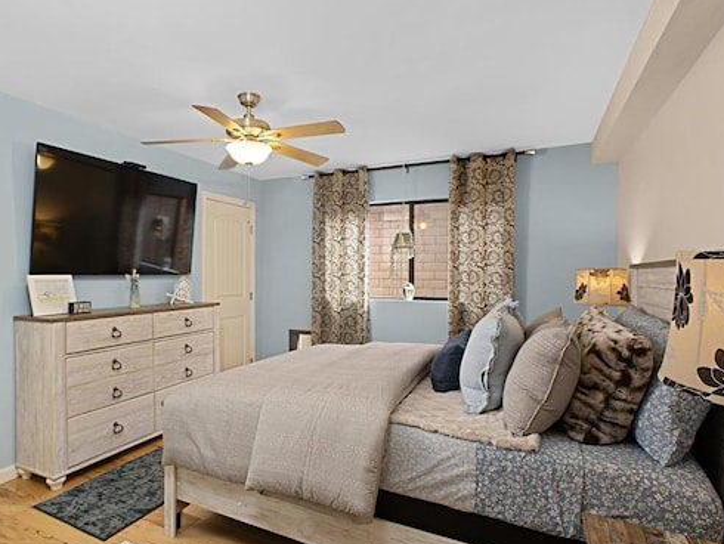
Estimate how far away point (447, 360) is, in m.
2.316
